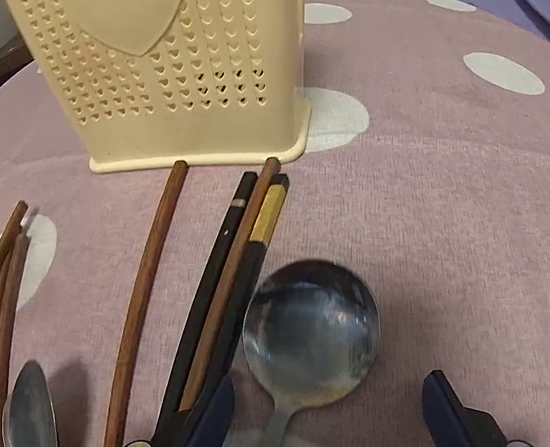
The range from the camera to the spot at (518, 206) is 6.2 inches.
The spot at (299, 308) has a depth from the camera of 4.4 inches.
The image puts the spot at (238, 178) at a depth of 7.4 inches.
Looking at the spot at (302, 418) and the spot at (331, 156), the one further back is the spot at (331, 156).
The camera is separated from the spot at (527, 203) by 6.2 inches.
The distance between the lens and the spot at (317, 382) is 4.2 inches.
